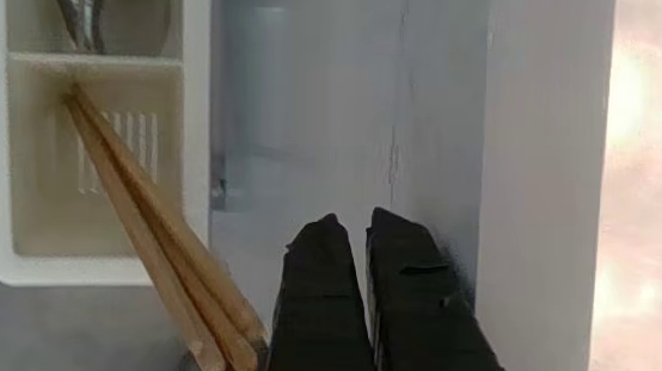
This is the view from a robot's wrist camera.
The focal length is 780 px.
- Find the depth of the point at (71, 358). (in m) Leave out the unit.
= 0.78
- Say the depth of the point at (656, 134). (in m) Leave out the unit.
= 0.92
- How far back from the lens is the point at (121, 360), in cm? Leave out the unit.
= 80
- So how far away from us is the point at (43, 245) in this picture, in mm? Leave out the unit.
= 289
